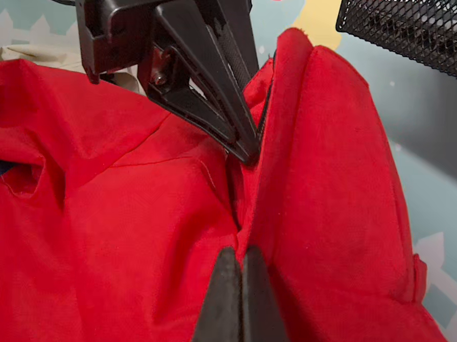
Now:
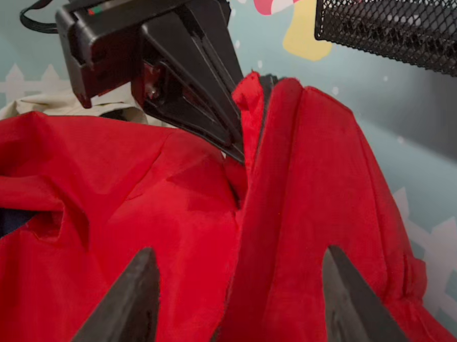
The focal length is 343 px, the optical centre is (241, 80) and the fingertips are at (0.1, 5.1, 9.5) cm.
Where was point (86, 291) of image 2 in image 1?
[58, 256]
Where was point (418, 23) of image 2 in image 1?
out of view
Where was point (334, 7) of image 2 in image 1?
out of view
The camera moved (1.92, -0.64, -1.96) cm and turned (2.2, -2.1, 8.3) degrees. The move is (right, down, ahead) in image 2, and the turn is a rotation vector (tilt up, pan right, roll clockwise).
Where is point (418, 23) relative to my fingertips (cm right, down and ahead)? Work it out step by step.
Match in image 1: out of view, so can't triangulate
Depth ≈ 24.0 cm
Right of the camera ≈ 12.4 cm
Down from the camera ≈ -3.7 cm
From the fingertips = (right, down, depth) - fingertips = (12.4, -3.7, 24.0) - (0.1, 5.1, 9.5) = (12.3, -8.8, 14.5) cm
Would closing now pinch that exact spot? no
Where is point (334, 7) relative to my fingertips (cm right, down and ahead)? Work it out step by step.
Match in image 1: out of view, so can't triangulate
Depth ≈ 29.7 cm
Right of the camera ≈ 8.0 cm
Down from the camera ≈ -5.9 cm
From the fingertips = (right, down, depth) - fingertips = (8.0, -5.9, 29.7) - (0.1, 5.1, 9.5) = (7.9, -11.0, 20.2) cm
Would closing now pinch that exact spot? no
